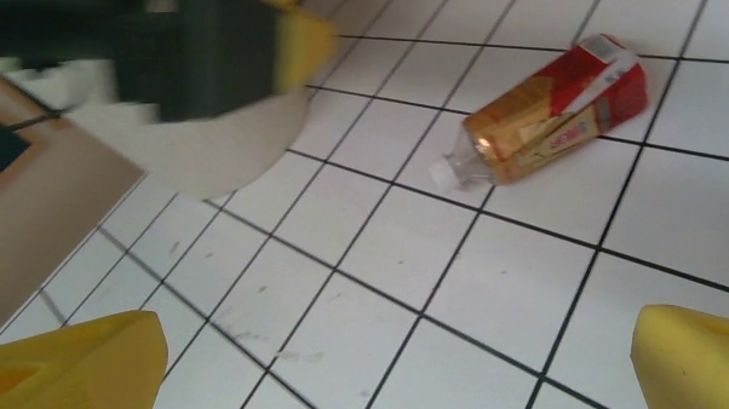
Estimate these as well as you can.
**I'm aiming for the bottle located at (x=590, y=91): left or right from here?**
right

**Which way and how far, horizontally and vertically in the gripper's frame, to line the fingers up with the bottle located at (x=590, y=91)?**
right by 15.2 centimeters, then down by 4.4 centimeters

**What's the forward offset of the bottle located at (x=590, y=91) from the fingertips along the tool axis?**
approx. 28.0 centimeters

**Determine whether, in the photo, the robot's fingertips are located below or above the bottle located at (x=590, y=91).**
below

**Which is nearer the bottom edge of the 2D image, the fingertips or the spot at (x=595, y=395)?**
the spot at (x=595, y=395)

